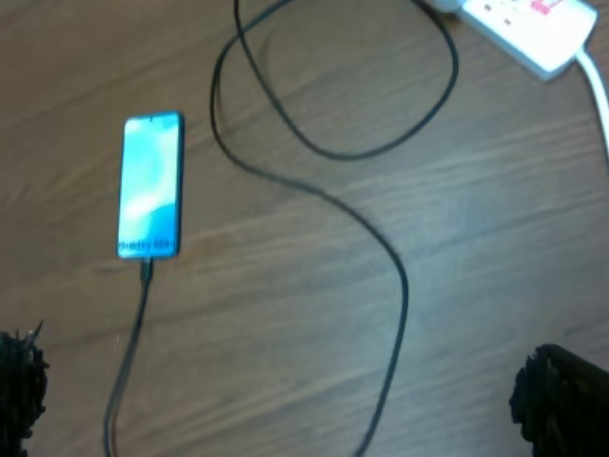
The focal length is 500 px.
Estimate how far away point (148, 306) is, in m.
0.51
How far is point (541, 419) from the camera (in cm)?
9.1
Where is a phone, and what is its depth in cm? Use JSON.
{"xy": [151, 175], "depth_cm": 53.6}
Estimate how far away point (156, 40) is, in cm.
58.1
